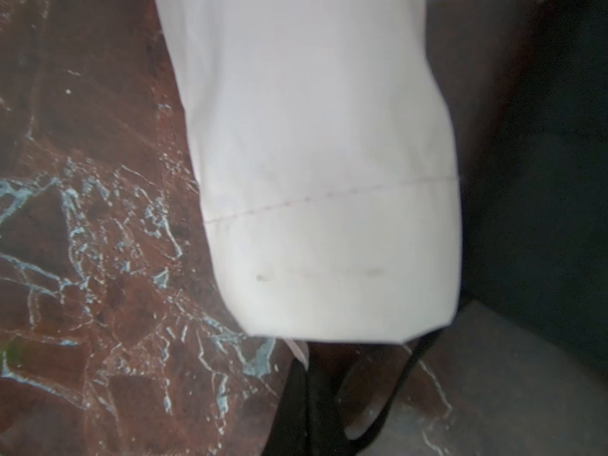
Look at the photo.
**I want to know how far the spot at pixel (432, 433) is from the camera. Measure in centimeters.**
9.3 centimetres

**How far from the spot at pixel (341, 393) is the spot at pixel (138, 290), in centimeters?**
9.1 centimetres

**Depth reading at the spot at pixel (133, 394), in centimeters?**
11.5 centimetres

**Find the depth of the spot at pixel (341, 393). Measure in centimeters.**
9.8 centimetres

